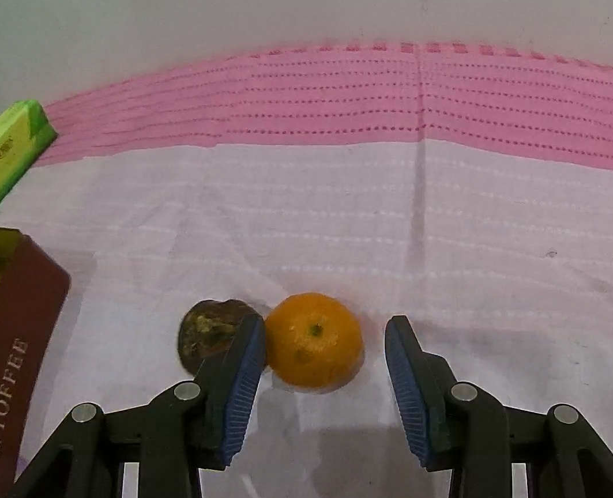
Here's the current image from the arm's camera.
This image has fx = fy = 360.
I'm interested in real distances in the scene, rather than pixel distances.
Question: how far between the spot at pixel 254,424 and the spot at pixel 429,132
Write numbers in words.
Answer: Twenty-one centimetres.

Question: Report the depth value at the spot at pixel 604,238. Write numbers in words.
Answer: Sixteen centimetres.

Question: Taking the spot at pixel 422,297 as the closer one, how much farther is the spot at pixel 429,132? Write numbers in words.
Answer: Six centimetres.

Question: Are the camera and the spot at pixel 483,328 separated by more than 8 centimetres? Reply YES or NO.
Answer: YES.

